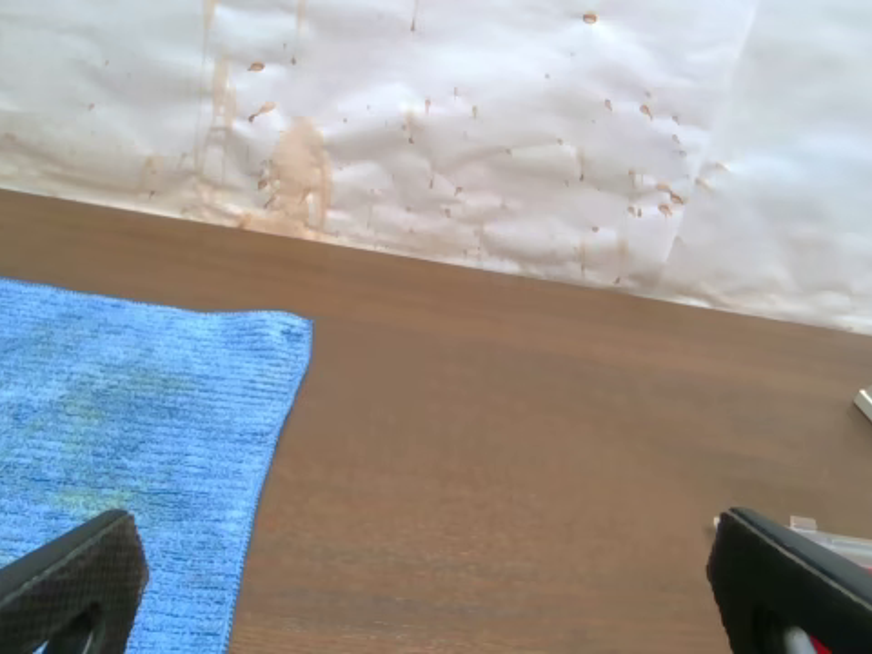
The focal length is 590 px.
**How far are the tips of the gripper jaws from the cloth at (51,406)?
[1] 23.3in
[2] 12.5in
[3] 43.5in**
2

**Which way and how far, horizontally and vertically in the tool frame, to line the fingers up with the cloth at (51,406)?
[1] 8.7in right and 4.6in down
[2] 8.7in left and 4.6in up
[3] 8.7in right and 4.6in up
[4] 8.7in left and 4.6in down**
4

